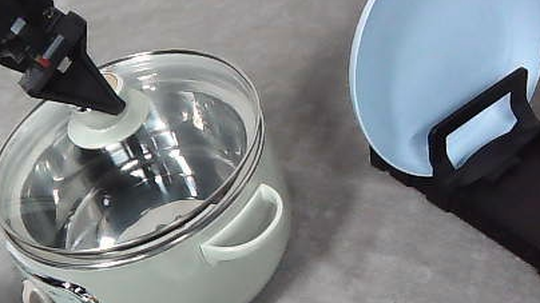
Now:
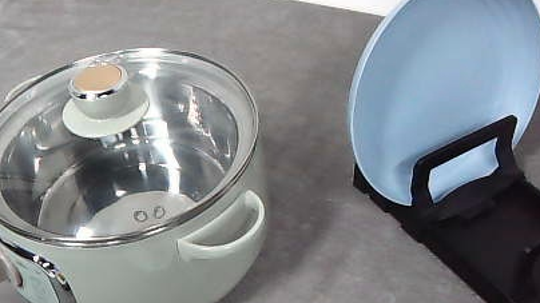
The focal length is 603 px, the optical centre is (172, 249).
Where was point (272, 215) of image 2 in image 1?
[293, 207]
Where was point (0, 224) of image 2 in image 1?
[28, 258]
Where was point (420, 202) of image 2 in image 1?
[441, 171]
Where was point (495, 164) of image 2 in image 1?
[513, 120]
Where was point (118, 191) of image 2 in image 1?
[139, 208]
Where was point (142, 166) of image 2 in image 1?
[158, 179]
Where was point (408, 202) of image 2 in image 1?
[429, 172]
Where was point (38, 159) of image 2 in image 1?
[56, 191]
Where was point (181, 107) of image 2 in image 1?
[185, 115]
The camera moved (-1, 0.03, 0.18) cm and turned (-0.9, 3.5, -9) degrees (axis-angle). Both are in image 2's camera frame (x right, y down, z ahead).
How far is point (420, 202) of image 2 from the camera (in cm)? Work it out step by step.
In image 1: (441, 171)
Lens distortion: small
With the camera's turn undone = (441, 171) rotated by (0.9, -3.5, 9) degrees = (408, 203)
Disparity in x = 408 − 420 = -12 px
Pixels from centre = 408 − 172 = 236 px
Depth = (focal length × move right − pixels from centre × move ahead) / disparity = (603 × (-1) − 236 × 0.18) / (-12) = (-603 − 42.48) / (-12) = -645.48 / (-12) = 53.8 cm
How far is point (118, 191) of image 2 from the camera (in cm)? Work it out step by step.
In image 1: (139, 208)
Lens distortion: small
With the camera's turn undone = (139, 208) rotated by (0.9, -3.5, 9) degrees = (110, 191)
Disparity in x = 110 − 118 = -8 px, too small to triangulate
Estimated depth ≈ 61.9 cm
